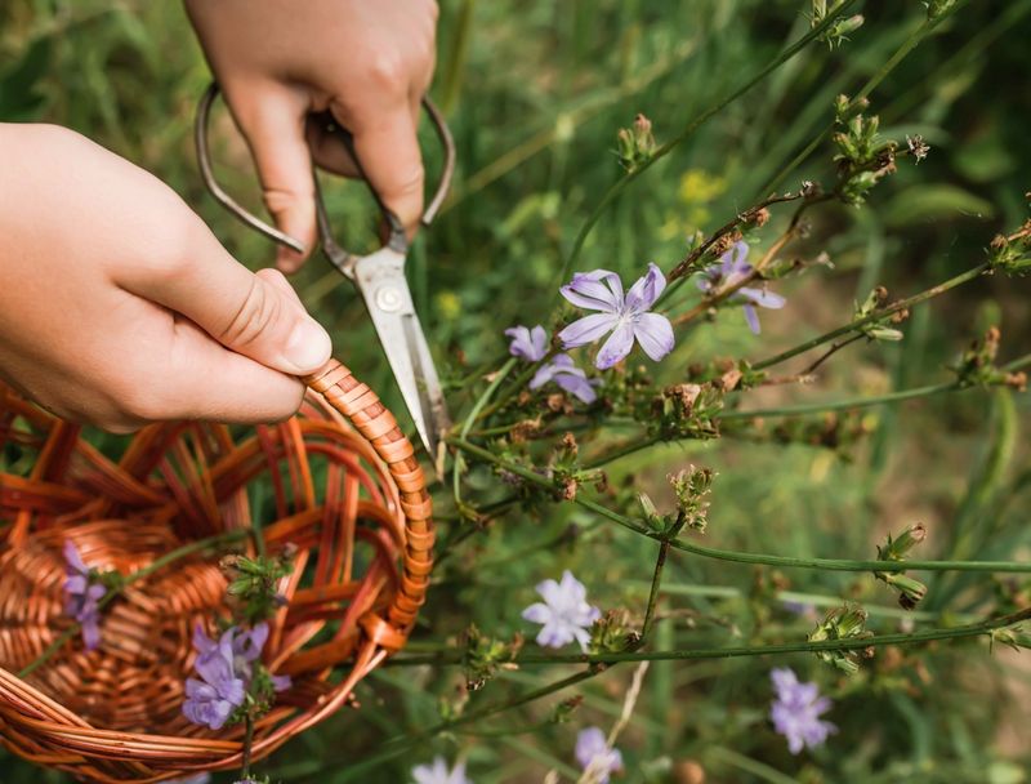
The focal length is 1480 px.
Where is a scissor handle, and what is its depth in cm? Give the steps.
Pixel: (322, 218)
Endpoints: (201, 174), (443, 197)
Apparent span = √((443 - 201)² + (197 - 174)²) = 243 px
True span ≈ 8.1 cm
Distance from the camera = focal length · true span / apparent span = 1480 · 8.1 / 243 = 49.3 cm
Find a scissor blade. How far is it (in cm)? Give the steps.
Pixel: (404, 341)
Endpoints: (375, 253), (434, 462)
Apparent span = √((434 - 375)² + (462 - 253)²) = 217 px
True span ≈ 6.9 cm
Distance from the camera = focal length · true span / apparent span = 1480 · 6.9 / 217 = 47.1 cm
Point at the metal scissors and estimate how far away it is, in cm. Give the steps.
Pixel: (369, 274)
Endpoints: (214, 83), (449, 426)
Apparent span = √((449 - 214)² + (426 - 83)²) = 416 px
True span ≈ 13.3 cm
Distance from the camera = focal length · true span / apparent span = 1480 · 13.3 / 416 = 47.3 cm
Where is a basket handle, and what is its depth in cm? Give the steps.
Pixel: (406, 485)
Endpoints: (337, 361), (404, 642)
Apparent span = √((404 - 337)² + (642 - 361)²) = 289 px
True span ≈ 8.1 cm
Distance from the camera = focal length · true span / apparent span = 1480 · 8.1 / 289 = 41.5 cm
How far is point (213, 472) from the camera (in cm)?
51.4
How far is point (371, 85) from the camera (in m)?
0.471
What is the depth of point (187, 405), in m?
0.398
